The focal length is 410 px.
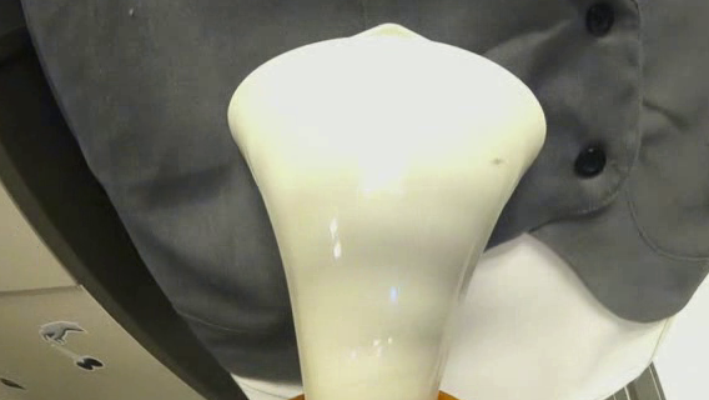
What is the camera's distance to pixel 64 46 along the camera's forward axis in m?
0.126

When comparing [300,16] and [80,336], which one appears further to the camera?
[80,336]

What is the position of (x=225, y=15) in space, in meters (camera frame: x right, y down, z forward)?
(-0.048, -0.079, 0.133)

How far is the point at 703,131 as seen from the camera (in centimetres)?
16.0

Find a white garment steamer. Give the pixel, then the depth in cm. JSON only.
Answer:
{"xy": [377, 241], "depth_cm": 11.5}

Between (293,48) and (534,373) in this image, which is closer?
(293,48)

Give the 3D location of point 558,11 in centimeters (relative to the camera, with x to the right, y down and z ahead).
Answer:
(8.0, -8.9, 13.4)

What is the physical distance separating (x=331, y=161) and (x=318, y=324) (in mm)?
55

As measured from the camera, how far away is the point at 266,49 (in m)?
0.141

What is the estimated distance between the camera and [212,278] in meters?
0.181

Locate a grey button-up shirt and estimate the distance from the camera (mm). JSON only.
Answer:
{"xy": [259, 15], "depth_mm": 135}

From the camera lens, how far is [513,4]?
0.133 m

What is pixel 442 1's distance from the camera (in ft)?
0.442

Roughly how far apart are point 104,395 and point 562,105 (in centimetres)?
53.5

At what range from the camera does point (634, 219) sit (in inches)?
7.30

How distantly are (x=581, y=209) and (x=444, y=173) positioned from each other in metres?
0.107

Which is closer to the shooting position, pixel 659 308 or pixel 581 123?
pixel 581 123

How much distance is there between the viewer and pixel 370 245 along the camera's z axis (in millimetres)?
115

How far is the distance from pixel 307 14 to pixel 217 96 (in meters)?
0.049
